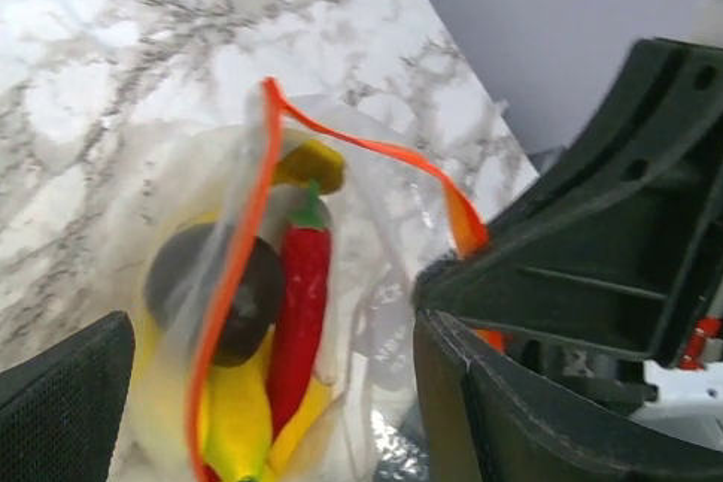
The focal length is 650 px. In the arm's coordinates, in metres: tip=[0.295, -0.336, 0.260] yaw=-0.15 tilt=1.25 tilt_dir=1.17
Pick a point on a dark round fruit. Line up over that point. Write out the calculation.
Dark round fruit: at (243, 333)
Spot straight below the gripper: (4, 387)
Offset right in the image: about 0.066 m
Offset up in the image: about 0.019 m
Image right, in the arm's axes = (cos(yaw), sin(yaw)) = (cos(-0.15), sin(-0.15)) = (0.989, -0.149)
Image up, in the arm's axes = (-sin(yaw), cos(yaw)) = (0.149, 0.989)
Move = offset right * image right + offset up * image up = 0.066 * (0.989, -0.149) + 0.019 * (0.149, 0.989) = (0.068, 0.009) m
New position = tip + move = (0.295, -0.336) + (0.068, 0.009) = (0.363, -0.327) m
Distance to move = sqrt(0.068^2 + 0.009^2) = 0.069 m
Lined up before moving (within 0.02 m)? 0.069 >= 0.02, so no
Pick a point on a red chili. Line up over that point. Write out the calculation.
Red chili: at (309, 239)
Spot straight below the gripper: (4, 387)
Offset right in the image: about 0.096 m
Offset up in the image: about 0.065 m
Image right, in the arm's axes = (cos(yaw), sin(yaw)) = (cos(-0.15), sin(-0.15)) = (0.989, -0.149)
Image up, in the arm's axes = (-sin(yaw), cos(yaw)) = (0.149, 0.989)
Move = offset right * image right + offset up * image up = 0.096 * (0.989, -0.149) + 0.065 * (0.149, 0.989) = (0.105, 0.050) m
New position = tip + move = (0.295, -0.336) + (0.105, 0.050) = (0.400, -0.286) m
Distance to move = sqrt(0.105^2 + 0.050^2) = 0.116 m
Lined up before moving (within 0.02 m)? 0.116 >= 0.02, so no
